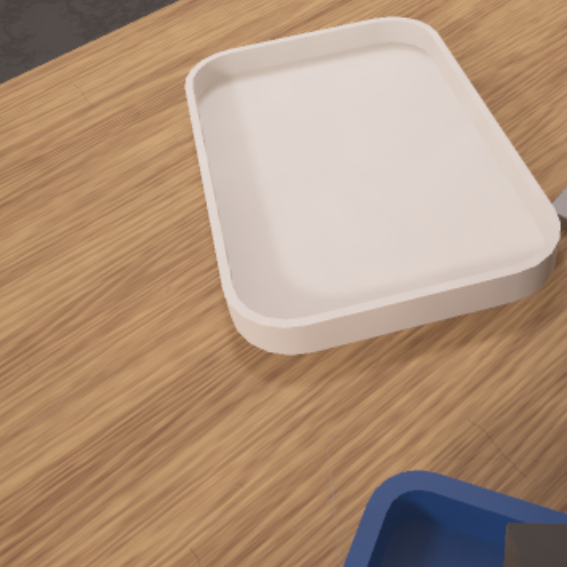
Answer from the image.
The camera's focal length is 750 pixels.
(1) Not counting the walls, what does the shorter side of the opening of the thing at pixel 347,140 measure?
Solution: About 15.7 cm
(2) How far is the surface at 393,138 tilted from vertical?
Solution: About 90°
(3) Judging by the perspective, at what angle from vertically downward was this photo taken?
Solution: About 42°
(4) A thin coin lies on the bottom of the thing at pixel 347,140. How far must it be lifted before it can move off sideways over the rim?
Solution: About 1.6 cm
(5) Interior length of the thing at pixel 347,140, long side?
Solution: About 23.3 cm
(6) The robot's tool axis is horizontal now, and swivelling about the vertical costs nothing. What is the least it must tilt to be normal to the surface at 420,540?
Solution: About 90°
